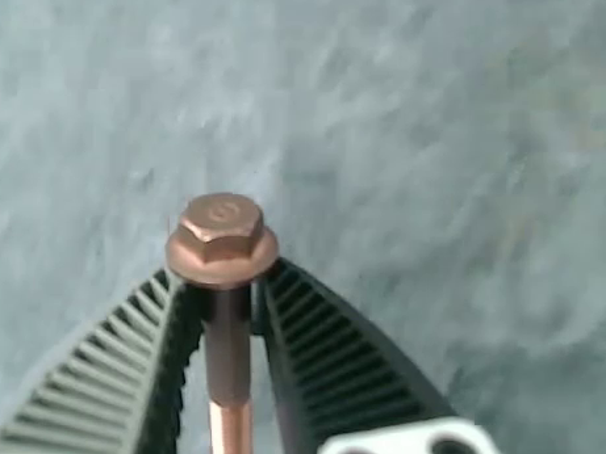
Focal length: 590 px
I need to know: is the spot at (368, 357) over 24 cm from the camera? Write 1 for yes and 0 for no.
0
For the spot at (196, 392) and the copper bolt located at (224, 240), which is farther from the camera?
The spot at (196, 392).
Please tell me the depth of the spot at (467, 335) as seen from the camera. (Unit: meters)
Approximately 0.182 m.
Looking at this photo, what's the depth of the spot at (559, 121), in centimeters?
Approximately 19.9 cm.
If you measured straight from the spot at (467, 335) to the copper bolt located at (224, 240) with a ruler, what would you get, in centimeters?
Approximately 9.8 cm.
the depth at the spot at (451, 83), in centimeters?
Approximately 20.6 cm.
